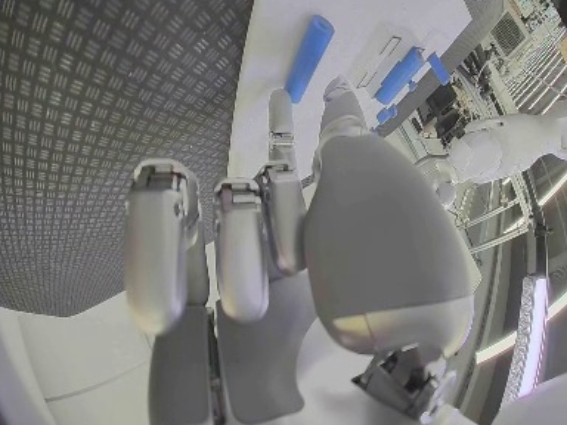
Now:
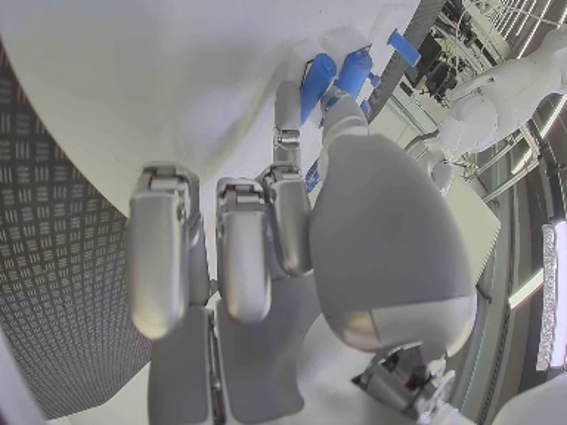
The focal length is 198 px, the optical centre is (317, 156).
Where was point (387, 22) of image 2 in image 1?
[431, 42]
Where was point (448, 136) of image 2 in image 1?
[457, 159]
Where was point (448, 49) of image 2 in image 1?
[462, 99]
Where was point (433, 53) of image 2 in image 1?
[447, 98]
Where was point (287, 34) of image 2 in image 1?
[386, 10]
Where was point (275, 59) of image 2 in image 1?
[374, 23]
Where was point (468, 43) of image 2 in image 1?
[484, 95]
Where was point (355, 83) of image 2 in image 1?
[412, 68]
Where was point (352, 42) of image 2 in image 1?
[415, 39]
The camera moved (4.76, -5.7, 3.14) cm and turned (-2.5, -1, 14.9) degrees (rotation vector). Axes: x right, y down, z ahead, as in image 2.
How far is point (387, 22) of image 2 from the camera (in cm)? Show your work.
In image 1: (431, 42)
Lens distortion: too large to triangulate
Estimated depth ≈ 19.6 cm
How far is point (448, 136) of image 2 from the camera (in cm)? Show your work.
In image 1: (457, 159)
Lens distortion: too large to triangulate
Estimated depth ≈ 33.1 cm
